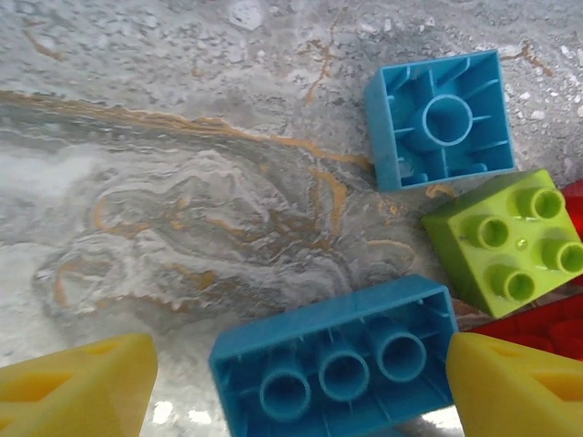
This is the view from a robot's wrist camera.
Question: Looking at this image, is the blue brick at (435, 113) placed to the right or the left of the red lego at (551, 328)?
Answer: Left

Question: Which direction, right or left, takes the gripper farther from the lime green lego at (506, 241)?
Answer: Left

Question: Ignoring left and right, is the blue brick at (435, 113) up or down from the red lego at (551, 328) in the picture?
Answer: Up

